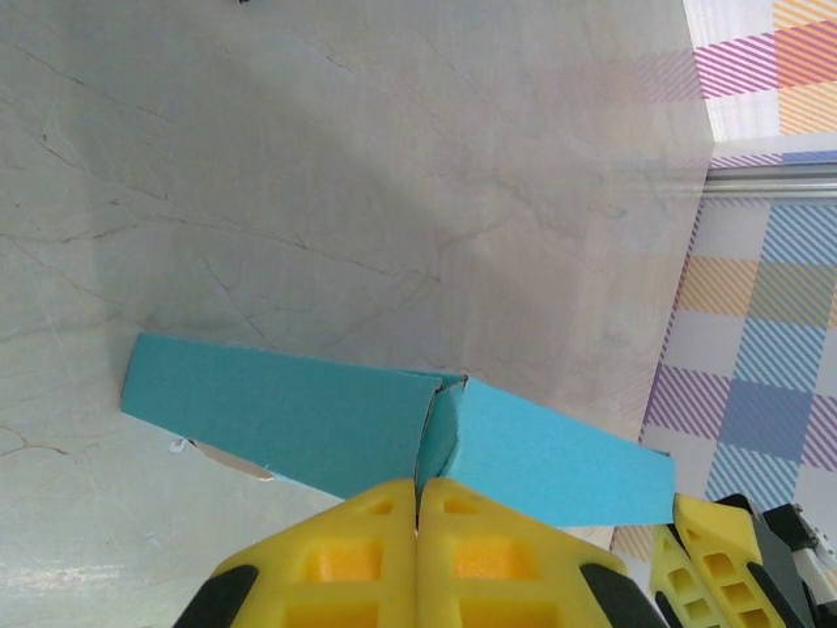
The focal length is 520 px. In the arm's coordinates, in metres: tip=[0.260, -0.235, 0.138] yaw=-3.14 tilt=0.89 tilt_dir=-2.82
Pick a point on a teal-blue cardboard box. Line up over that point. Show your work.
Teal-blue cardboard box: at (341, 428)
Where the gripper would land: (140, 377)
Offset right in the picture ≈ 0.013 m
Offset up in the picture ≈ 0.001 m
Picture right, in the arm's axes = (cos(yaw), sin(yaw)) = (cos(-3.14), sin(-3.14)) = (-1.000, -0.002)
Picture up, in the arm's axes = (-sin(yaw), cos(yaw)) = (0.002, -1.000)
Move = offset right · picture right + offset up · picture up = 0.013 · (-1.000, -0.002) + 0.001 · (0.002, -1.000) = (-0.013, -0.001) m
Goal = tip + move = (0.260, -0.235) + (-0.013, -0.001) = (0.247, -0.236) m
Distance to move = √((-0.013)² + (-0.001)²) = 0.013 m
Already lined up (within 0.02 m)? 0.013 < 0.02, so yes
